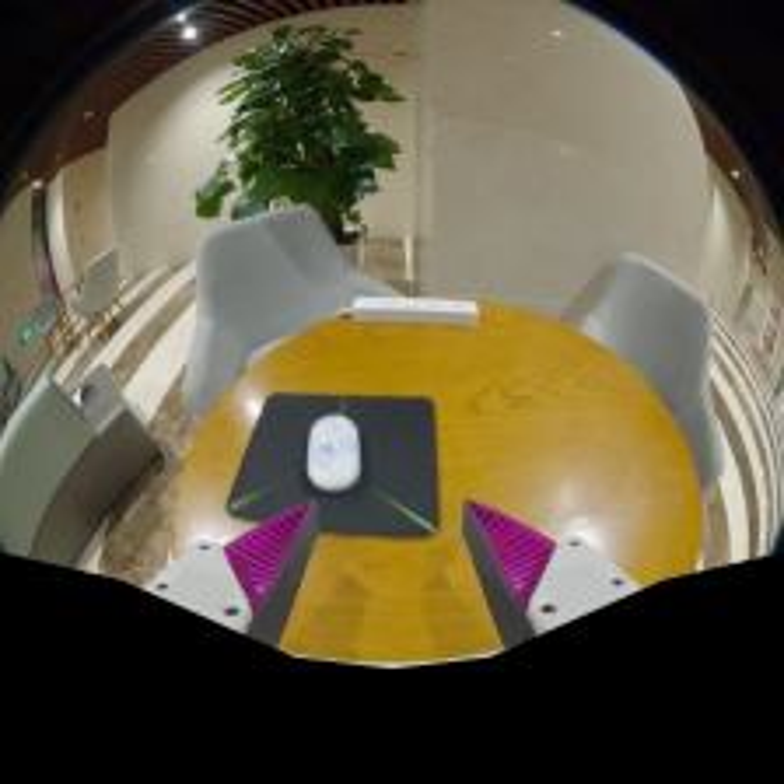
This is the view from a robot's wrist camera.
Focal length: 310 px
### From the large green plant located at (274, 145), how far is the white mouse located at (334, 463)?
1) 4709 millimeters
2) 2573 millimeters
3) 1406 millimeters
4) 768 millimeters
3

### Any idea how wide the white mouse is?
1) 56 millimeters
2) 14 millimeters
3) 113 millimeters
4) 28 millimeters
1

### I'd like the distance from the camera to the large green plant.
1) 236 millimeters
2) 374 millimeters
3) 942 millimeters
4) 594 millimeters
3

